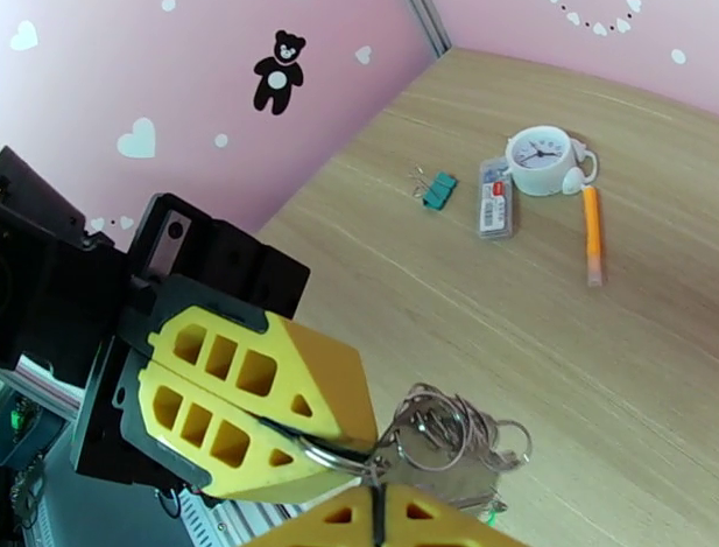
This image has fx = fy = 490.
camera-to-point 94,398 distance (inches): 5.2
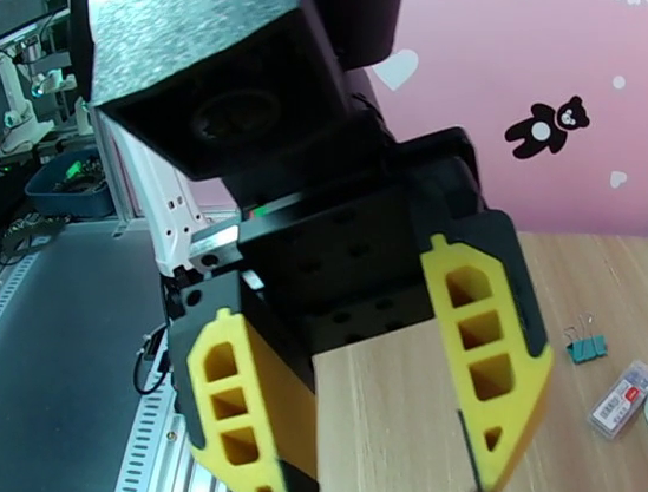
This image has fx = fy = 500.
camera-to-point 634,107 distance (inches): 27.4
